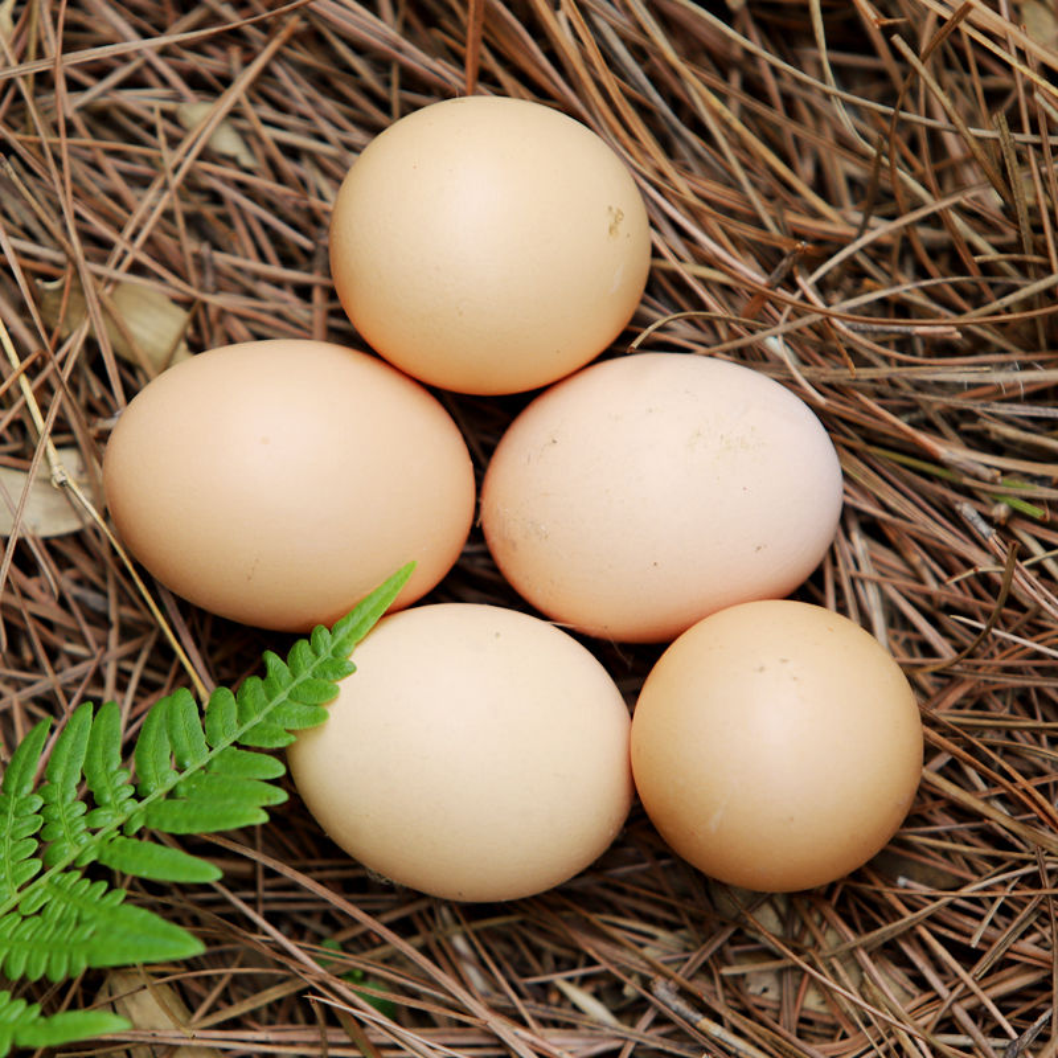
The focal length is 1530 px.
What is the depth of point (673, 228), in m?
0.25
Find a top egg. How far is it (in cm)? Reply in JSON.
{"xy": [488, 245], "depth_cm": 21.6}
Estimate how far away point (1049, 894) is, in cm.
22.2
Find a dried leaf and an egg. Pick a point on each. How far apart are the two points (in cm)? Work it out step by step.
Dried leaf: pixel (124, 322), depth ≈ 24.4 cm
Egg: pixel (288, 482), depth ≈ 21.3 cm
Offset in the image plane ≈ 4.1 cm
Depth offset = 24.4 − 21.3 = 3.1 cm
Straight-line distance = √(offset in the image plane² + depth offset²) = √(4.1² + 3.1²) = 5.1 cm
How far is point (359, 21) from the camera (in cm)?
24.4
